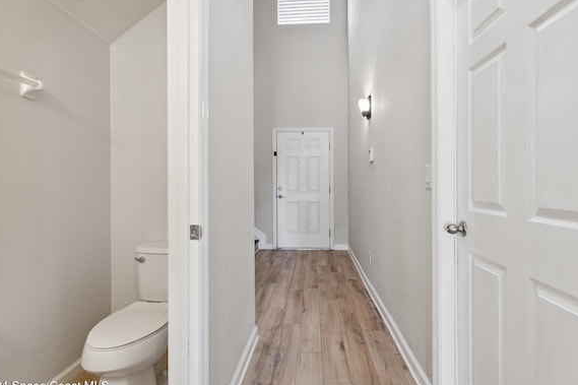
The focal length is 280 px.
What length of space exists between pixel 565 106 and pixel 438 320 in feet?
3.08

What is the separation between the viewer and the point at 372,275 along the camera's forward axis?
8.72 feet

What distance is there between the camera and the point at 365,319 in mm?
2211

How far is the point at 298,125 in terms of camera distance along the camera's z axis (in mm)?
4750

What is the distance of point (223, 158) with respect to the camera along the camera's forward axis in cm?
133

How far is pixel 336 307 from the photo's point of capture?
2.46 meters

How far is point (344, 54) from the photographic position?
4.65 m

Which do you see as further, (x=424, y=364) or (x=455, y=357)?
(x=424, y=364)

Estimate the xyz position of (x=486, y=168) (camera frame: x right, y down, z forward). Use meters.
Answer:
(0.73, -0.09, 1.02)

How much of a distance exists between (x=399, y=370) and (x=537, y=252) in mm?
1182

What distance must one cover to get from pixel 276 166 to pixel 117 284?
10.4 feet

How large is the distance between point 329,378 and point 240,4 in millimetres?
2166

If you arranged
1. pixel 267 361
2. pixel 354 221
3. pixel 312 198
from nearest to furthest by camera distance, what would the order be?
1. pixel 267 361
2. pixel 354 221
3. pixel 312 198

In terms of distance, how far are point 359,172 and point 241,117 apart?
7.33 feet

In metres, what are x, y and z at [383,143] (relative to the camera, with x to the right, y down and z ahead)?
(0.78, -0.40, 2.28)

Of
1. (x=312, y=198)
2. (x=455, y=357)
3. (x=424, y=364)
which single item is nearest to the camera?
(x=455, y=357)

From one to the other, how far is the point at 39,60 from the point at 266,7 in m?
4.26

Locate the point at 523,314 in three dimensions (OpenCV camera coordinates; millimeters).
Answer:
(721, 374, 844)

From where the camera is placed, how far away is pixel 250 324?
1.82m

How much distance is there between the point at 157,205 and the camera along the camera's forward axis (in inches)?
77.4

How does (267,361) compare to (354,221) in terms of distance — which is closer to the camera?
(267,361)

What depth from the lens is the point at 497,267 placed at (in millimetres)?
968

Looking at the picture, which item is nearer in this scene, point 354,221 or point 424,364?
point 424,364
